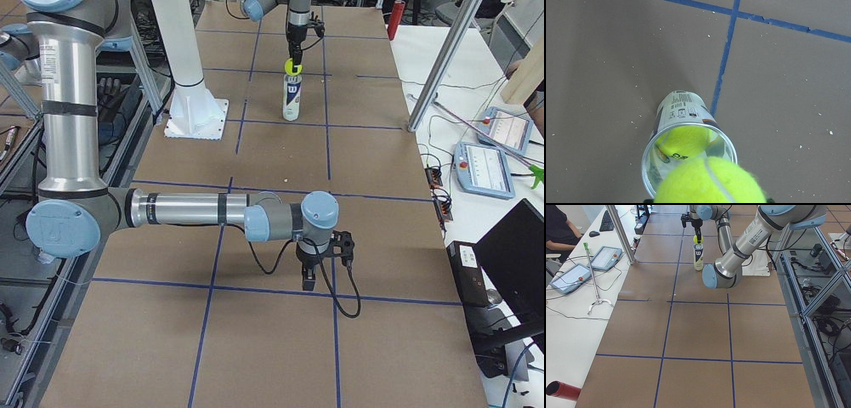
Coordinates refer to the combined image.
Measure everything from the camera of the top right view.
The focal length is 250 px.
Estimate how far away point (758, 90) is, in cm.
41.4
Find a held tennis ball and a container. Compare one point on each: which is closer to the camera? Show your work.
Held tennis ball: pixel (709, 182), depth ≈ 14.6 cm
Container: pixel (680, 111), depth ≈ 24.9 cm
Compare the depths: 14.6 < 24.9
Closer to the camera: held tennis ball
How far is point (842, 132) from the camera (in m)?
0.431
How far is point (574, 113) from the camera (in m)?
0.399
